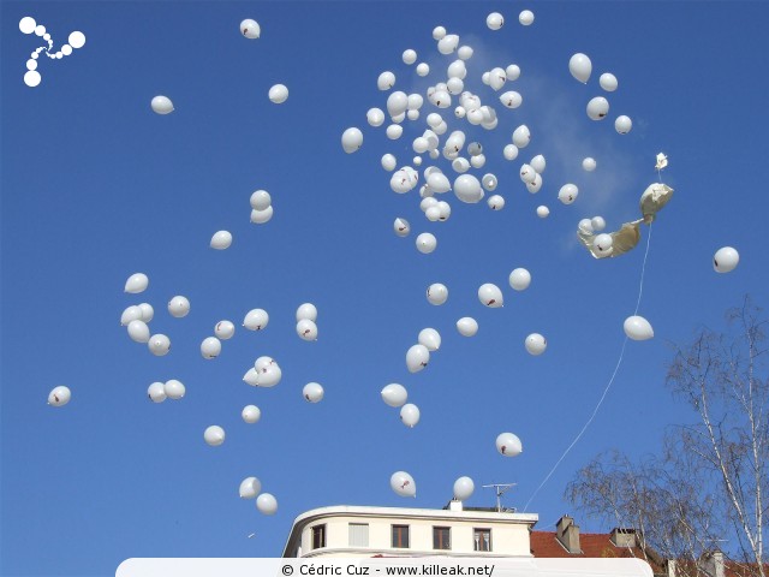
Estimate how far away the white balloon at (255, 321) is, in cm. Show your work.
Edges: (243, 319), (269, 319)
True size ≈ 32.9 cm
Size in the image = 269 - 243 = 26 px
Focal length ≈ 1110 px
Distance = focal length * true size / size in the image = 1110 * 32.9 / 26 = 1404.6 cm
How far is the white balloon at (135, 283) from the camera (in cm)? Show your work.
Edges: (124, 285), (148, 284)
True size ≈ 32.4 cm
Size in the image = sqrt((148 - 124)^2 + (285 - 284)^2) = 24 px
Distance = focal length * true size / size in the image = 1110 * 32.4 / 24 = 1498.5 cm
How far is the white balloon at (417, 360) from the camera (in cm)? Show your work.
Edges: (416, 344), (416, 372)
True size ≈ 35.7 cm
Size in the image = 372 - 344 = 28 px
Distance = focal length * true size / size in the image = 1110 * 35.7 / 28 = 1415.2 cm
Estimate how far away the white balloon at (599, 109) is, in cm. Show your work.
Edges: (598, 96), (598, 120)
True size ≈ 32.9 cm
Size in the image = 120 - 96 = 24 px
Distance = focal length * true size / size in the image = 1110 * 32.9 / 24 = 1521.6 cm
